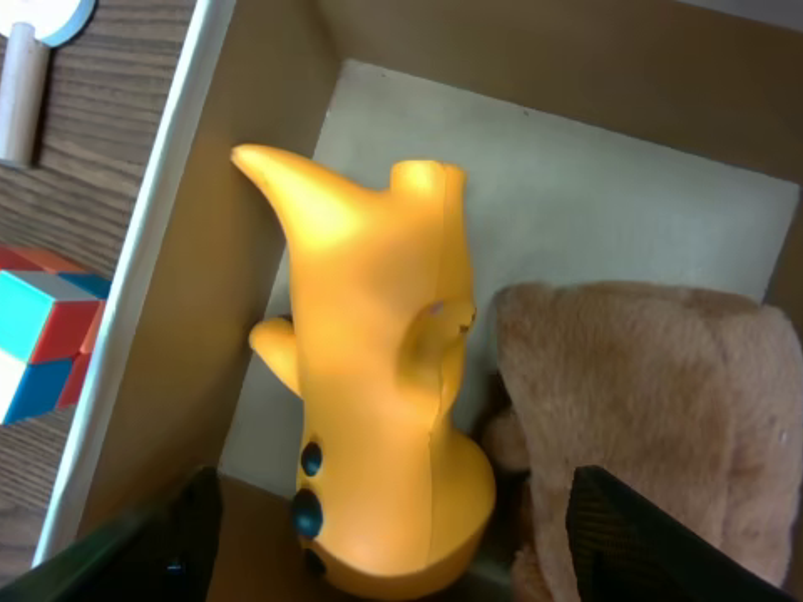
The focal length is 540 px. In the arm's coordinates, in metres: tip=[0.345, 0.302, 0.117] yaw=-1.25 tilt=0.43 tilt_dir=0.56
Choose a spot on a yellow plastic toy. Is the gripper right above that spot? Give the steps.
Yellow plastic toy: at (373, 350)
Going straight down, the gripper lands at: (408, 419)
Error right in the image ≈ -0.009 m
Error up in the image ≈ 0.020 m
Image right, in the arm's axes = (cos(yaw), sin(yaw)) = (cos(-1.25), sin(-1.25)) = (0.315, -0.949)
Image up, in the arm's axes = (-sin(yaw), cos(yaw)) = (0.949, 0.315)
Move = error right × image right + error up × image up = -0.009 × (0.315, -0.949) + 0.020 × (0.949, 0.315) = (0.016, 0.015) m
Goal = tip + move = (0.345, 0.302) + (0.016, 0.015) = (0.361, 0.317) m
Length of the move = √(0.016² + 0.015²) = 0.022 m
Lined up (within 0.02 m)? 0.022 ≥ 0.02, so no
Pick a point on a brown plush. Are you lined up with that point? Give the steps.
Brown plush: at (658, 417)
Going straight down, the gripper lands at: (408, 419)
Error right in the image ≈ 0.060 m
Error up in the image ≈ 0.007 m
Image right, in the arm's axes = (cos(yaw), sin(yaw)) = (cos(-1.25), sin(-1.25)) = (0.315, -0.949)
Image up, in the arm's axes = (-sin(yaw), cos(yaw)) = (0.949, 0.315)
Move = error right × image right + error up × image up = 0.060 × (0.315, -0.949) + 0.007 × (0.949, 0.315) = (0.026, -0.055) m
Goal = tip + move = (0.345, 0.302) + (0.026, -0.055) = (0.371, 0.247) m
Length of the move = √(0.026² + (-0.055)²) = 0.061 m
Lined up (within 0.02 m)? 0.061 ≥ 0.02, so no
